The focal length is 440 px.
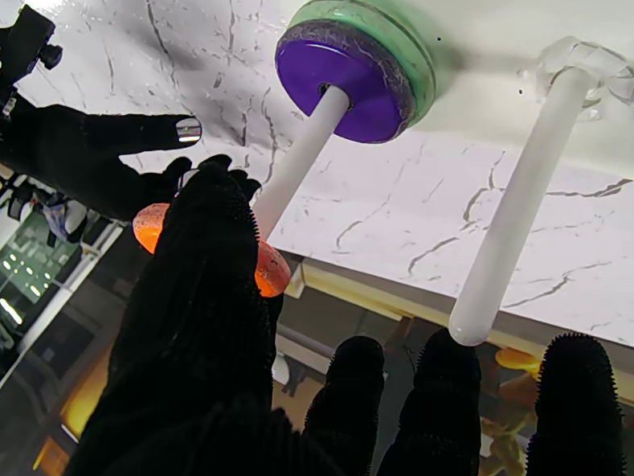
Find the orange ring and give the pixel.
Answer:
(150, 227)

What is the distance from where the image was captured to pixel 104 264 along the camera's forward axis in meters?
1.31

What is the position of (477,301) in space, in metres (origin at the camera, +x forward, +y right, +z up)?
(0.104, 0.038, -0.015)

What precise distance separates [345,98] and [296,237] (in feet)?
1.34

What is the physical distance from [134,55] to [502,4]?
1.021 ft

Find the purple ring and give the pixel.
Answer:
[344,83]

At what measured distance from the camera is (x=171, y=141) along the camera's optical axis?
30.5cm

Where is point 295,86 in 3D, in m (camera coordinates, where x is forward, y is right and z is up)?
(0.168, -0.008, 0.058)

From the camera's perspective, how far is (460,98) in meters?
0.16

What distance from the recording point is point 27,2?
0.37 m

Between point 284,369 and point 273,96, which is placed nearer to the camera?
point 273,96

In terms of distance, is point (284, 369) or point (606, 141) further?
point (284, 369)

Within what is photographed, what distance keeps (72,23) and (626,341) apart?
508 mm

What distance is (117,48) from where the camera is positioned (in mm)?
357

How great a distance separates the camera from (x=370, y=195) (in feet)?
1.16

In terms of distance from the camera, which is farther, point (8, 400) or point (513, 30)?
point (8, 400)

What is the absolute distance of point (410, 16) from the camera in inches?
5.63

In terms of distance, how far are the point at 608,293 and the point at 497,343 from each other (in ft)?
1.14

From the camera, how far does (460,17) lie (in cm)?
13.4

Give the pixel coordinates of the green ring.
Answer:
(408, 42)
